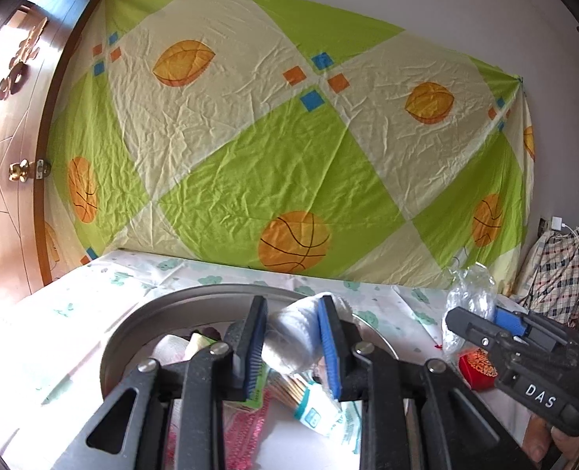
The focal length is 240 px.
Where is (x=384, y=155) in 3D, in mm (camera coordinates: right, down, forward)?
(197, -167, 452)

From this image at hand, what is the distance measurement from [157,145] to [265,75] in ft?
0.866

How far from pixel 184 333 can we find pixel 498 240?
32.01 inches

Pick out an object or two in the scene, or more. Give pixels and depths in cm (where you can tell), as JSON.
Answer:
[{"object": "rolled white cloth", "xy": [295, 337], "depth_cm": 10.9}, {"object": "plaid bag", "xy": [563, 272]}, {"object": "white-blue packet", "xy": [323, 410], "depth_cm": 14.8}, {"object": "round metal basin", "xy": [142, 327], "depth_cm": 20.5}]

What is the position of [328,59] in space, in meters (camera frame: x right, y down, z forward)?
(0.081, -0.366, 0.399)

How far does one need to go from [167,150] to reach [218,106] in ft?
0.444

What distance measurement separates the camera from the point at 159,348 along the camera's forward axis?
0.578ft

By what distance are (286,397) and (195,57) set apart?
0.598 m

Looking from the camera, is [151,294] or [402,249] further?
[402,249]

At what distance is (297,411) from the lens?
16.6cm

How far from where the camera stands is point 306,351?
106 millimetres

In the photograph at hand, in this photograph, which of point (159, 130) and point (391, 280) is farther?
point (391, 280)

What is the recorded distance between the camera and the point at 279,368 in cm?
10.8

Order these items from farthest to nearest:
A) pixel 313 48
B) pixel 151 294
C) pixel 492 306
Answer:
pixel 313 48 > pixel 151 294 > pixel 492 306

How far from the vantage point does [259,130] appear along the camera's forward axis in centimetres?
43.1

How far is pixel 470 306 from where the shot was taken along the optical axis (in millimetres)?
136

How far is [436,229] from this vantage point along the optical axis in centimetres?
52.2

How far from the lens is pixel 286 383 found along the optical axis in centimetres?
18.2
